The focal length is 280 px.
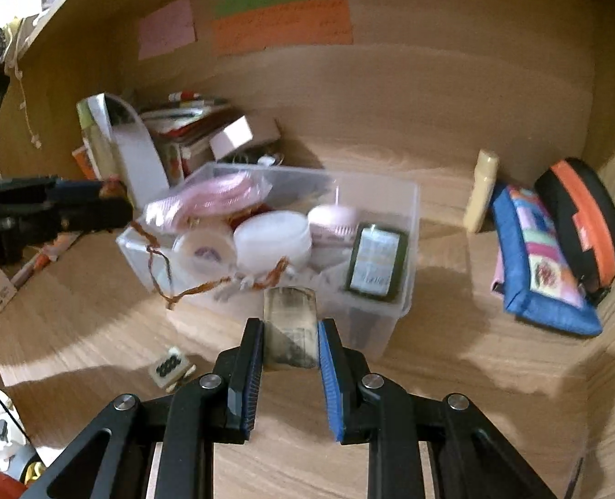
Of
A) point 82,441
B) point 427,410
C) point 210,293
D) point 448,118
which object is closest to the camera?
point 82,441

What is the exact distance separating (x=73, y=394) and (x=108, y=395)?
0.05m

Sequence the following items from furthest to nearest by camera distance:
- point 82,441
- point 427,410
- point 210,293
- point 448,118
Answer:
point 448,118
point 210,293
point 427,410
point 82,441

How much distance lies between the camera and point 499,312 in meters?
0.22

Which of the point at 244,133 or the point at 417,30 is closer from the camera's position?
the point at 417,30

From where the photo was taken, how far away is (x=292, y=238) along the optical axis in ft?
0.71

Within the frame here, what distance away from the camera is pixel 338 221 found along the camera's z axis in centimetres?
25.3

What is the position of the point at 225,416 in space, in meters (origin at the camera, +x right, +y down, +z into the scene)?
(-0.022, 0.046, 0.065)

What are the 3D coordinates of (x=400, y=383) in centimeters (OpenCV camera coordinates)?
(7.2, 9.9, 18.6)

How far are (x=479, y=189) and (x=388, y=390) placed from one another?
0.28 meters

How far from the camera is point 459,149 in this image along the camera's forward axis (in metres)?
0.30

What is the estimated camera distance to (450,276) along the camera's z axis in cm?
26.0

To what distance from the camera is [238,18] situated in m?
0.28

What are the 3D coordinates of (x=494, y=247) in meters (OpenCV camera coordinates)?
(0.226, -0.004, 0.285)

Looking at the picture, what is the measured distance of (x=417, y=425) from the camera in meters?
0.06

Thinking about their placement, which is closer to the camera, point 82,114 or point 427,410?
point 427,410

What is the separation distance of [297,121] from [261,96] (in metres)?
0.07

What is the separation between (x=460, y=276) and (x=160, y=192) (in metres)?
0.40

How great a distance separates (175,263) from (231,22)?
34.0 cm

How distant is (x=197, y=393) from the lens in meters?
0.07

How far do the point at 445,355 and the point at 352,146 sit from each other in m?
0.28

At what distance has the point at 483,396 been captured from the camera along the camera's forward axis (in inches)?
6.54

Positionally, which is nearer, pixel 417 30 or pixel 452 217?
pixel 417 30
